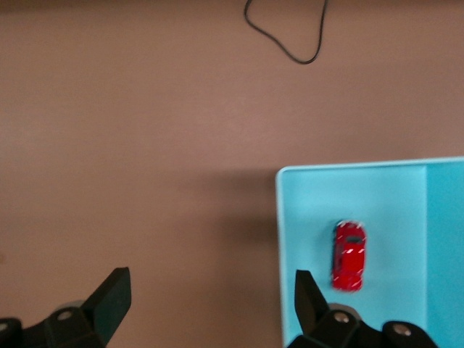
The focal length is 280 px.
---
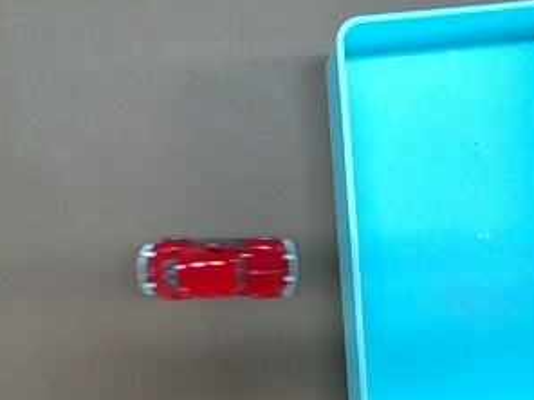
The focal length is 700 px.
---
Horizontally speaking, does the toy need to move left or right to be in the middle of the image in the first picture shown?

left

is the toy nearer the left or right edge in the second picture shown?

left

